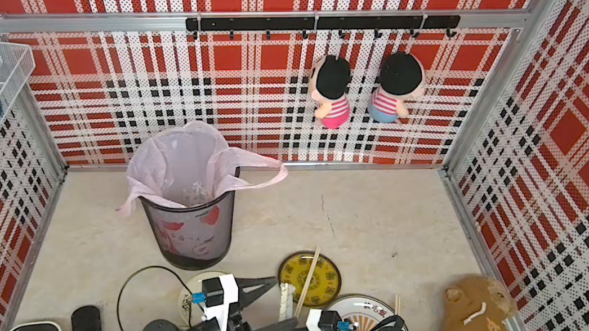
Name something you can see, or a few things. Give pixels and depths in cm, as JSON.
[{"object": "white plate orange sunburst", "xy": [362, 311], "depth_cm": 93.4}, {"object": "yellow patterned plate", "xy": [325, 286], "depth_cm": 98.3}, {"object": "pink plastic bin liner", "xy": [192, 163], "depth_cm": 96.0}, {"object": "black mesh trash bin", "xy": [189, 237], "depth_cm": 88.8}]
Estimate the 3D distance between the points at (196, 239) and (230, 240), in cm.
17.7
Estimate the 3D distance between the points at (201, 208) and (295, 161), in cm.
57.0
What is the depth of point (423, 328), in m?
0.91
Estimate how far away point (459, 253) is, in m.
1.04
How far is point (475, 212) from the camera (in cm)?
116.0
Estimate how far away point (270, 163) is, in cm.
85.6
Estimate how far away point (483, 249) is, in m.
1.10
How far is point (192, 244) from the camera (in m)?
0.91
